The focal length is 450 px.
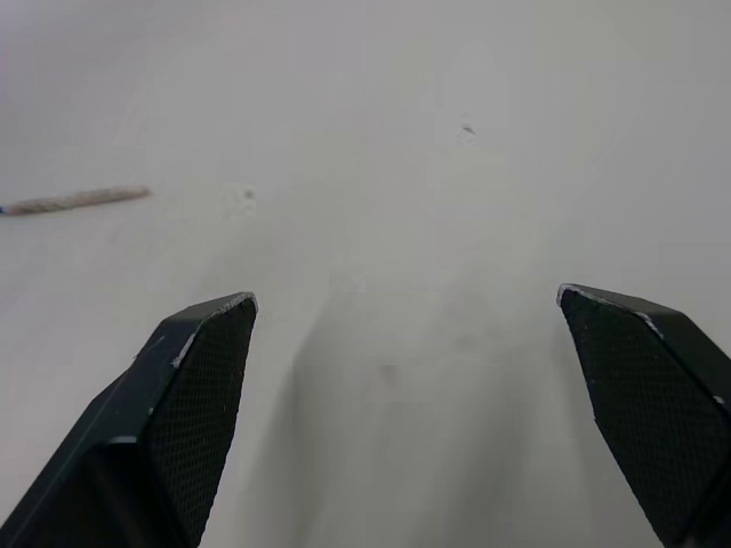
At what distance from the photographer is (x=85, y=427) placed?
2.26 inches

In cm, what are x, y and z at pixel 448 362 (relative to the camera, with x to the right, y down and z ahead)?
(2.1, 2.4, 11.6)

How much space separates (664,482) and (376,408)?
2.47 inches

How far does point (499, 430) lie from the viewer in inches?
4.11

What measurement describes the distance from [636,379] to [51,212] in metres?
0.19

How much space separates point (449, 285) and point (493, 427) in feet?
0.13

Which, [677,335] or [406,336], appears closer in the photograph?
[677,335]

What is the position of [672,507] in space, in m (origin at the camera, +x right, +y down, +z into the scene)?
(0.046, 0.035, 0.067)

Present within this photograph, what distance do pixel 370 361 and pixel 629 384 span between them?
0.205ft

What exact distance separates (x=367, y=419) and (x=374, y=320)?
0.03 meters

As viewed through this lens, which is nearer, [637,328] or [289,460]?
[637,328]

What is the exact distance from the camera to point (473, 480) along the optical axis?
10.1 cm

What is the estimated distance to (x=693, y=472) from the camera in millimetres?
62

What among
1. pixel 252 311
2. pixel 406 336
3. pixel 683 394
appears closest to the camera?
pixel 683 394

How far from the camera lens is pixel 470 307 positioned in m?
0.12

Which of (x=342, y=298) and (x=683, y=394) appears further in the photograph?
(x=342, y=298)

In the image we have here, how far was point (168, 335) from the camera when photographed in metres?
0.07

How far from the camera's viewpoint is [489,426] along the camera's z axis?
10.5 cm

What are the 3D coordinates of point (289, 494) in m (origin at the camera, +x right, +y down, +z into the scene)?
(-0.017, 0.052, 0.103)

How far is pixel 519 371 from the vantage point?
0.361 ft

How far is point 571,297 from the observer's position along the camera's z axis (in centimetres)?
9.6

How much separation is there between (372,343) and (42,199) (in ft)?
0.47

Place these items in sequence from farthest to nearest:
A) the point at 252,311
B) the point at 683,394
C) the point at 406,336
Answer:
1. the point at 406,336
2. the point at 252,311
3. the point at 683,394
